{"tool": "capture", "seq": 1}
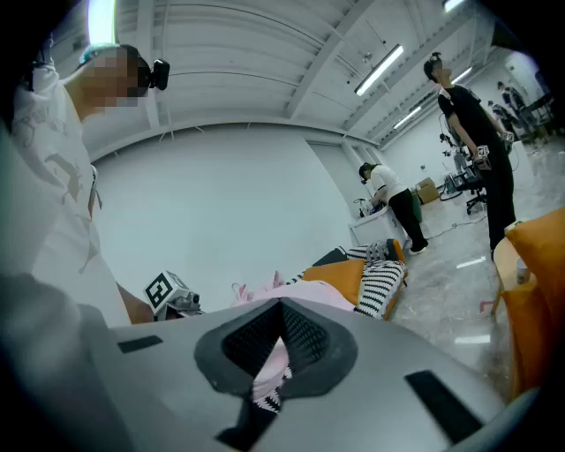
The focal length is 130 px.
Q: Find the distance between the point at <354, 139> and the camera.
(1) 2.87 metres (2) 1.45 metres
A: (1)
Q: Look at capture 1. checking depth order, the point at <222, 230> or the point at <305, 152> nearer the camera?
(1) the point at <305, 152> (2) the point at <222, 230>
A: (2)
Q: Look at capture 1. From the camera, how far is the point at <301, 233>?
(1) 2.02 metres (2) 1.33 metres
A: (2)
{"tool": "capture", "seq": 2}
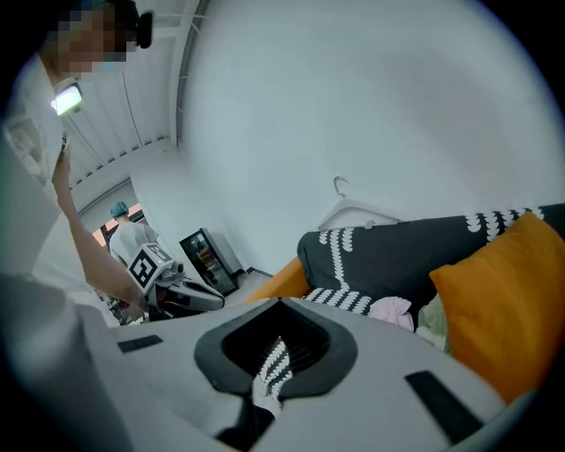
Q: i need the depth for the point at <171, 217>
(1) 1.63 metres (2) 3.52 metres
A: (1)
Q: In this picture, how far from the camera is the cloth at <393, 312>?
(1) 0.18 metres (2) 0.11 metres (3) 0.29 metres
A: (3)
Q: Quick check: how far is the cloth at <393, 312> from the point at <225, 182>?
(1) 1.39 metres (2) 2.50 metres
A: (1)
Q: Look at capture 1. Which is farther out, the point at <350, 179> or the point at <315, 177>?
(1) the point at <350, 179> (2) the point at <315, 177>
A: (1)
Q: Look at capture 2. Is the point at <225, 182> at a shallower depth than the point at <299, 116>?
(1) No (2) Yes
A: (1)
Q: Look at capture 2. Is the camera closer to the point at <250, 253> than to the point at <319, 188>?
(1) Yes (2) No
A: (2)
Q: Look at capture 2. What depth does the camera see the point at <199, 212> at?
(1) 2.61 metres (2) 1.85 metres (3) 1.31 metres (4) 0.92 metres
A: (2)
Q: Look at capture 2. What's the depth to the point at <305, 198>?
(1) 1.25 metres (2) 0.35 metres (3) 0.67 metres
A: (3)
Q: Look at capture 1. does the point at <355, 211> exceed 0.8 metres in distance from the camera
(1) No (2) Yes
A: (2)
